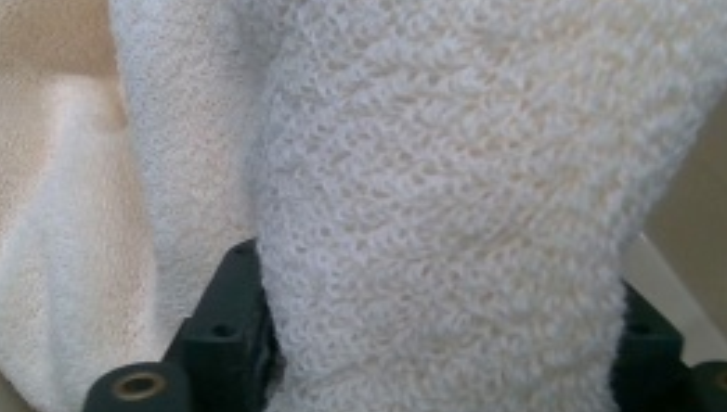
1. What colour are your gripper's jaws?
My gripper's jaws are black.
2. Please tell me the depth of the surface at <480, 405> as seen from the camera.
Around 72mm.
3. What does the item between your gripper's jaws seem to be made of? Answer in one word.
Fabric
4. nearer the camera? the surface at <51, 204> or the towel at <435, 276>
Looks like the towel at <435, 276>.
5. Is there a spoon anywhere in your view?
No, there isn't one.
